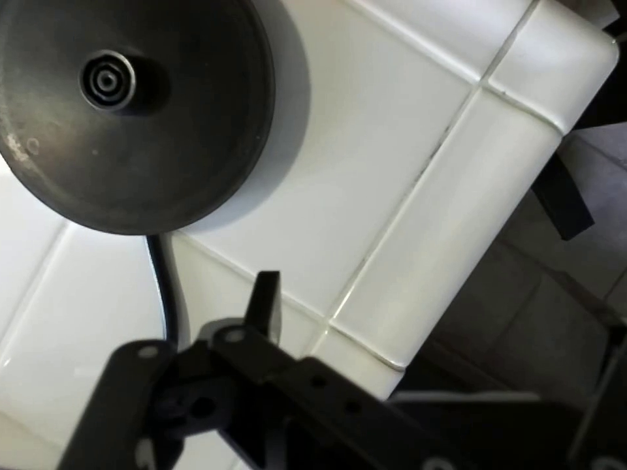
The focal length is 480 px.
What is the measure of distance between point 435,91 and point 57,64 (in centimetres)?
19.3

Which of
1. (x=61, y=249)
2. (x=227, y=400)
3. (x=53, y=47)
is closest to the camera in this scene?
(x=227, y=400)

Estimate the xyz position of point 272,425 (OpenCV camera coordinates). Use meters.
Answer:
(-0.008, 0.038, 0.096)

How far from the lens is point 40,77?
24.3 centimetres

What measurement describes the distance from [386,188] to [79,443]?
20.6cm

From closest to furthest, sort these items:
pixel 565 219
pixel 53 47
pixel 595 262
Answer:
1. pixel 53 47
2. pixel 565 219
3. pixel 595 262

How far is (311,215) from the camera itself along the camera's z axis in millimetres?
267

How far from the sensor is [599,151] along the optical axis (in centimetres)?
110.2

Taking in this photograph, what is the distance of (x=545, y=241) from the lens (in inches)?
44.89

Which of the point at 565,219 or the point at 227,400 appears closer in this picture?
the point at 227,400

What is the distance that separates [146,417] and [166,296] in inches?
7.48

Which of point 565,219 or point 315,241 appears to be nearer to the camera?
point 315,241

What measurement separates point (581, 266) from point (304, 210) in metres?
1.093

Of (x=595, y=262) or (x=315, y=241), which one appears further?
(x=595, y=262)

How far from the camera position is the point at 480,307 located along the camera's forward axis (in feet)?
3.861

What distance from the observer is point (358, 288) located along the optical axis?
270 mm

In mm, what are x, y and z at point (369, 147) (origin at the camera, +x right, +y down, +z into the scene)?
(30, -48, 260)

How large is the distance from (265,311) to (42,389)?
9.02 inches

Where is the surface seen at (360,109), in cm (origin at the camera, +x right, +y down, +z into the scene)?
(2.5, -6.7, 25.8)

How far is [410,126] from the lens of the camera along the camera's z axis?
0.257 meters

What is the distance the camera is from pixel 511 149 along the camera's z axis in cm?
25.4

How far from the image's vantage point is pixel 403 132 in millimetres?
258

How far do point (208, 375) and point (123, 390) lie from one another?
2.1 centimetres
